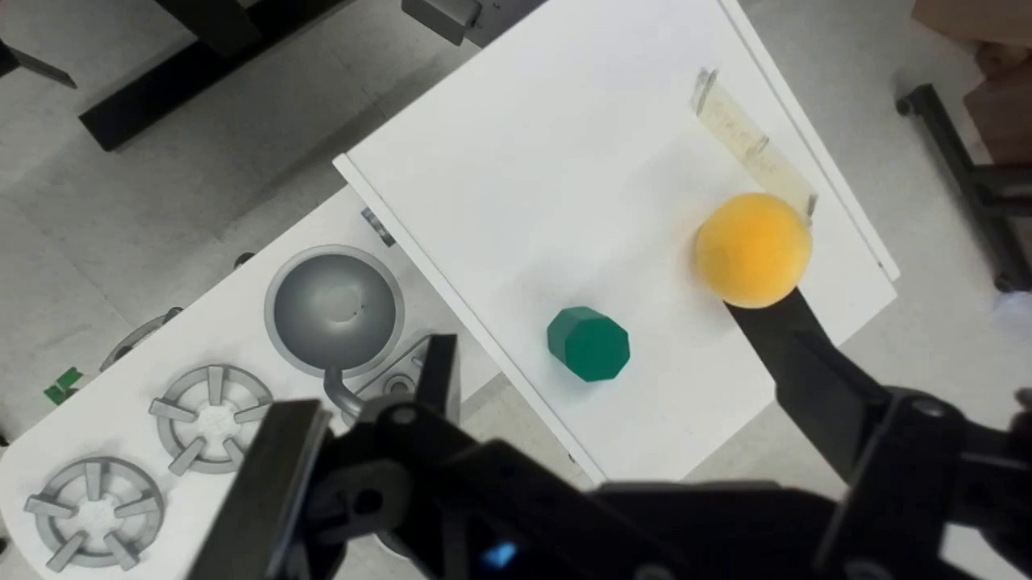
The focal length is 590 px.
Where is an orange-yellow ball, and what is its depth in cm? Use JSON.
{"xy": [754, 250], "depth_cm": 32.4}
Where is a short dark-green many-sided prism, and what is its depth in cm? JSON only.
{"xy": [588, 345], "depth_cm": 33.3}
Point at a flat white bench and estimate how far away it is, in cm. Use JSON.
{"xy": [516, 145], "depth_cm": 35.2}
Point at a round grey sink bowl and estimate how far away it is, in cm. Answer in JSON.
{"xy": [306, 317], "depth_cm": 71.7}
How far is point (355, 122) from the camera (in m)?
1.101
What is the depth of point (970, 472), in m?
0.111
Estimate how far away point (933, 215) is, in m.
1.385
